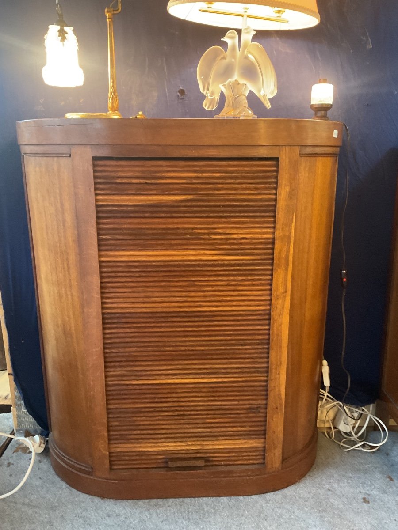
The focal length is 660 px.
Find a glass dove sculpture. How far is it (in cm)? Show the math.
Pixel: (236, 74)
Edges: (221, 117), (252, 29)
Apparent size = √((252 - 221)² + (117 - 29)²) = 93 px
Physical size ≈ 27.1 cm
Distance from the camera = focal length × physical size / apparent size = 660 × 27.1 / 93 = 192.3 cm
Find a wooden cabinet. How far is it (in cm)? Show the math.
Pixel: (182, 299)
Edges: (179, 122), (185, 495)
Apparent size = √((185 - 179)² + (495 - 122)²) = 373 px
Physical size ≈ 107.9 cm
Distance from the camera = focal length × physical size / apparent size = 660 × 107.9 / 373 = 190.9 cm
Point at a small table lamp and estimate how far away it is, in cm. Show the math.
Pixel: (321, 99)
Edges: (319, 119), (324, 79)
Apparent size = √((324 - 319)² + (119 - 79)²) = 40 px
Physical size ≈ 12.6 cm
Distance from the camera = focal length × physical size / apparent size = 660 × 12.6 / 40 = 207.9 cm
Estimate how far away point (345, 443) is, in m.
2.300
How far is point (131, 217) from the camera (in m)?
1.820
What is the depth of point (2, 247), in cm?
217.0
